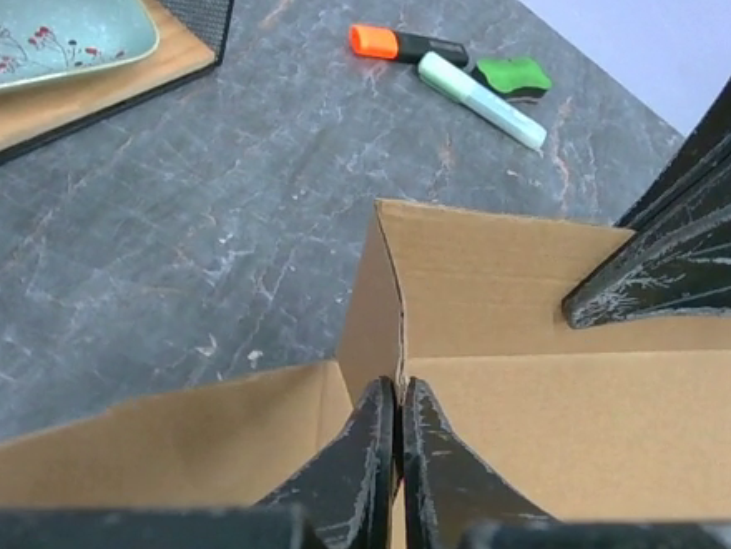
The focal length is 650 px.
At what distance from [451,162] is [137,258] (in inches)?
9.51

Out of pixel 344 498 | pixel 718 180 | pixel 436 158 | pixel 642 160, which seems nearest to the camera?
pixel 344 498

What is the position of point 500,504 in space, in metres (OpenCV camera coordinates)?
(0.017, 0.028, 0.078)

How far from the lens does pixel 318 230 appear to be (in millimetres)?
410

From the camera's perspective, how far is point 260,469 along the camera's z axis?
0.308 m

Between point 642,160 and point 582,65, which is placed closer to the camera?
point 642,160

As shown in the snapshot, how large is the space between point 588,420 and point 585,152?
1.274 feet

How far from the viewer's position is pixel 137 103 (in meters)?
0.416

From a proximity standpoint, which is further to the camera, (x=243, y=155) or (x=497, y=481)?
(x=243, y=155)

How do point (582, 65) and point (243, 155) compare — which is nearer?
point (243, 155)

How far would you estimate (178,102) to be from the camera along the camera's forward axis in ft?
1.415

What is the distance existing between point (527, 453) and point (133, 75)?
1.073ft

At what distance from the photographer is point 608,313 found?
0.193 meters

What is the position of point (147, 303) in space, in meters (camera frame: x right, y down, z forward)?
(-0.113, 0.015, 0.344)

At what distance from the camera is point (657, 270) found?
7.00 inches

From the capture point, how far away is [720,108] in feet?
0.535

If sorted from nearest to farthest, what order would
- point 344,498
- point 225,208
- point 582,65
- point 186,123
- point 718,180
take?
point 344,498, point 718,180, point 225,208, point 186,123, point 582,65

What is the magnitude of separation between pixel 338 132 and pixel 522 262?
307 millimetres

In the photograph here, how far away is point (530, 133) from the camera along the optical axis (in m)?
0.527

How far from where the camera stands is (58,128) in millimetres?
378

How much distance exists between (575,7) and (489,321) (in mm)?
581

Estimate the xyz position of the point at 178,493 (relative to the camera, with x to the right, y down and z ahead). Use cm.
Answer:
(-8.4, 9.8, 29.2)

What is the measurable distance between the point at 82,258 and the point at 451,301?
232mm
